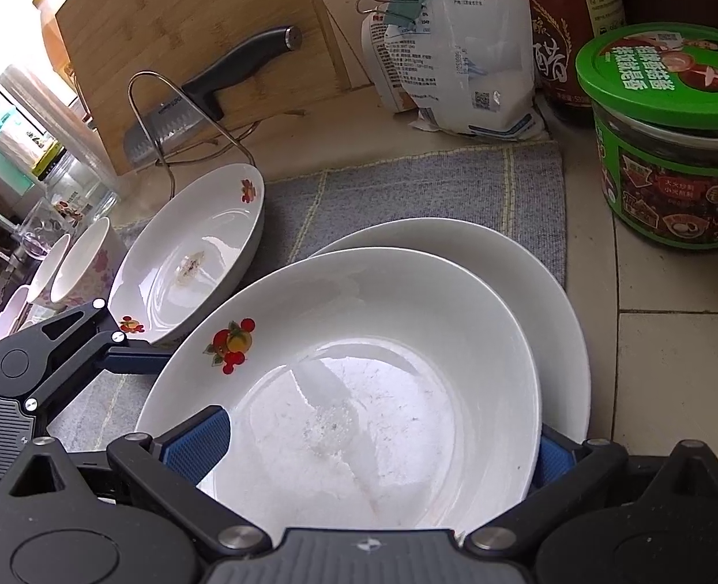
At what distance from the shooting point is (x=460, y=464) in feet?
0.403

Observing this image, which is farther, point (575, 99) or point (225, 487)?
point (575, 99)

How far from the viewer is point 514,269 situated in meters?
0.156

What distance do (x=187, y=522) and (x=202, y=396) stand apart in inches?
5.02

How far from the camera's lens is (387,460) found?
0.140 meters

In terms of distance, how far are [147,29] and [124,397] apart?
33.7cm

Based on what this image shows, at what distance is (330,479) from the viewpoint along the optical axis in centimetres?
14.4

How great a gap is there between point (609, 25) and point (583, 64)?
0.191 feet

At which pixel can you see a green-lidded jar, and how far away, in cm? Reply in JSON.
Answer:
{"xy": [683, 131], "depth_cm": 11.4}

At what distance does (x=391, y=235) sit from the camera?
19.3 cm

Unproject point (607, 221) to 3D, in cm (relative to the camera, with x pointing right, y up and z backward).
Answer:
(12.7, 3.7, -19.2)

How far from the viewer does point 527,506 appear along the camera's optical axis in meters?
0.060

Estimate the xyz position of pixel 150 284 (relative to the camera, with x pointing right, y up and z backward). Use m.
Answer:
(-0.188, 0.008, -0.355)

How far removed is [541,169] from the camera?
8.94 inches

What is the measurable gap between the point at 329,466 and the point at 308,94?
0.265m

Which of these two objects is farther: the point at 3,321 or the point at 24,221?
the point at 3,321

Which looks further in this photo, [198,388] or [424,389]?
[198,388]

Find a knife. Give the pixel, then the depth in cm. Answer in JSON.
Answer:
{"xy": [243, 64], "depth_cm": 28.4}

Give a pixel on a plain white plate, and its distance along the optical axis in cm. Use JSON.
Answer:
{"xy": [545, 287], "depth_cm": 14.2}

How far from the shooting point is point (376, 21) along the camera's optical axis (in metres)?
0.278
